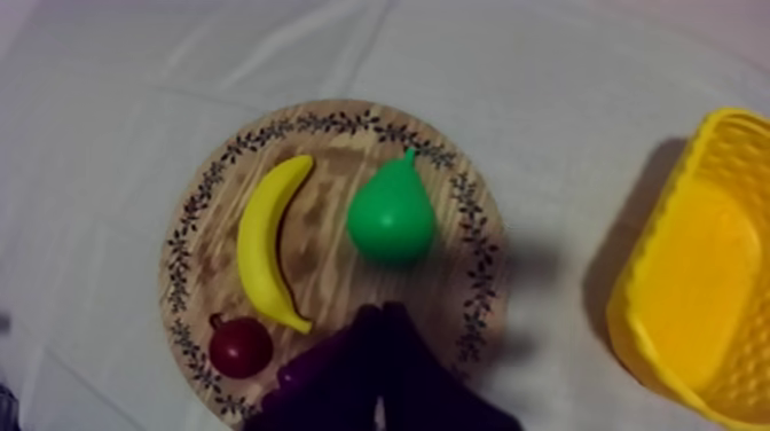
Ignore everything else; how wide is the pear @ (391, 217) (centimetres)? ~6.3 cm
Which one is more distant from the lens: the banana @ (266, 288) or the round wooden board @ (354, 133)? the round wooden board
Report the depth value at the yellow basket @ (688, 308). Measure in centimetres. ~31.6 cm
